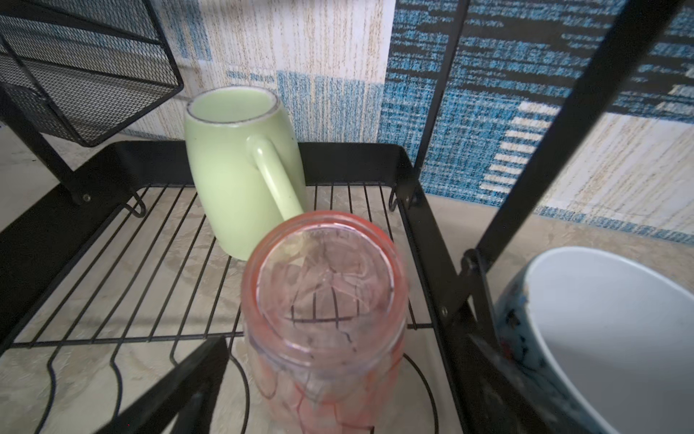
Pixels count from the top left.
The light blue mug at <594, 321> is how far from the camera, in metres? A rough figure will do.
0.13 m or so.
From the wrist camera's point of view, how high or low is the green mug at <244, 158> relative to the gripper's aim, in metres? A rough figure will do.
0.05 m up in the wrist view.
Work out how far the green mug at <244, 158> is from the camera's viewpoint. (in metres) A rough figure will do.
0.15 m or so.
